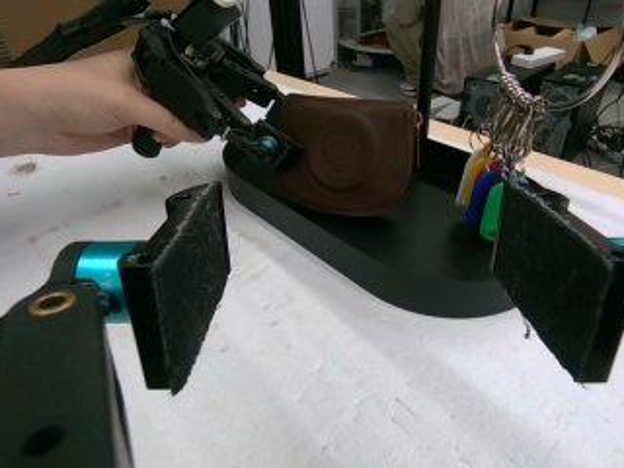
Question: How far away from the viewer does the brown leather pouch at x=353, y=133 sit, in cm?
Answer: roughly 29.3 centimeters

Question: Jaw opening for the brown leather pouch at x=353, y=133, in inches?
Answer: roughly 3.1 inches

